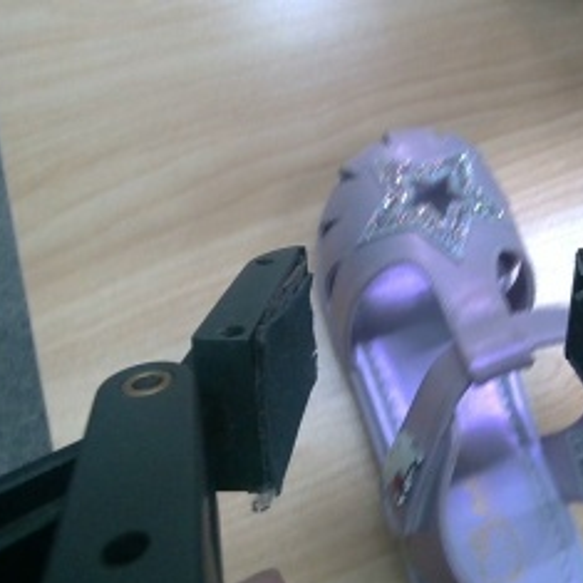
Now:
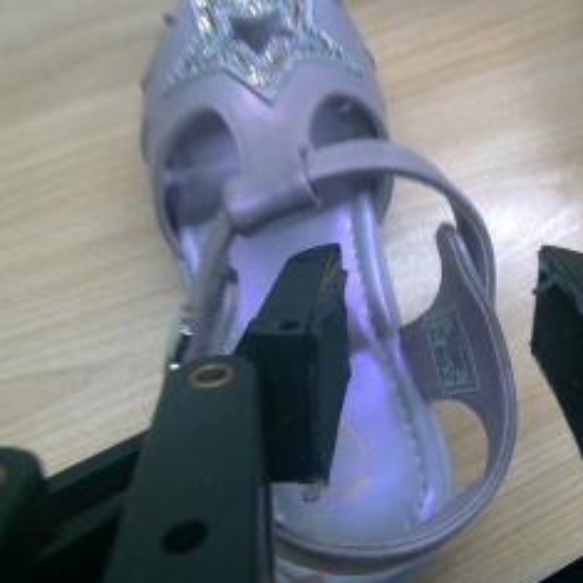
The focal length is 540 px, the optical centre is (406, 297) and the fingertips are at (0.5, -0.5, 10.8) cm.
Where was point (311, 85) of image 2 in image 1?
[487, 243]
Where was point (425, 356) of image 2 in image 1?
[567, 464]
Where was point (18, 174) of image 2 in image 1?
[208, 288]
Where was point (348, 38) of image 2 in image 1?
[499, 199]
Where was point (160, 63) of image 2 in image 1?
[344, 214]
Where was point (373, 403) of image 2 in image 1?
[519, 505]
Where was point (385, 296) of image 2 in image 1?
[532, 411]
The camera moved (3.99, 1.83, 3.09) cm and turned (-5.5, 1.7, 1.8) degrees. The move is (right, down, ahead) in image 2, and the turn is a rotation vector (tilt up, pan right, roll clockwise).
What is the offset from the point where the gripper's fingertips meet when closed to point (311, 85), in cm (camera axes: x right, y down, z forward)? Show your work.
Same point in image 1: (487, 243)
Lens distortion: small
Corrected for the turn = (487, 243) rotated by (5.5, -1.7, -1.8) degrees = (469, 188)
Shift in x = 469 - 311 = 158 px
Pixels from centre = 469 - 406 = 63 px
Depth = (focal length · move right - pixels from centre · move ahead) / shift = (540 · 3.99 - 63 · 3.09) / 158 = (2154.6 - 194.67) / 158 = 1959.93 / 158 = 12.4 cm
Right of the camera = (x - centre x) · depth / focal length = (311 - 406) · 12.4 / 540 = -2.2 cm
Down from the camera = (y - centre y) · depth / focal length = (85 - 297) · 12.4 / 540 = -4.9 cm
From the fingertips = (right, down, depth) - fingertips = (-2.2, -4.9, 12.4) - (0.5, -0.5, 10.8) = (-2.7, -4.4, 1.6) cm
Between the fingers? no
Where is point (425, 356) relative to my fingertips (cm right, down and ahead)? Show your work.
Same point in image 1: (567, 464)
Lens distortion: small
Corrected for the turn = (567, 464) rotated by (5.5, -1.7, -1.8) degrees = (550, 403)
Shift in x = 550 - 425 = 125 px
Pixels from centre = 550 - 406 = 144 px
Depth = (focal length · move right - pixels from centre · move ahead) / shift = (540 · 3.99 - 144 · 3.09) / 125 = (2154.6 - 444.96) / 125 = 1709.64 / 125 = 13.7 cm
Right of the camera = (x - centre x) · depth / focal length = (425 - 406) · 13.7 / 540 = 0.5 cm
Down from the camera = (y - centre y) · depth / focal length = (356 - 297) · 13.7 / 540 = 1.5 cm
From the fingertips = (right, down, depth) - fingertips = (0.5, 1.5, 13.7) - (0.5, -0.5, 10.8) = (0.0, 2.0, 2.9) cm
Between the fingers? no
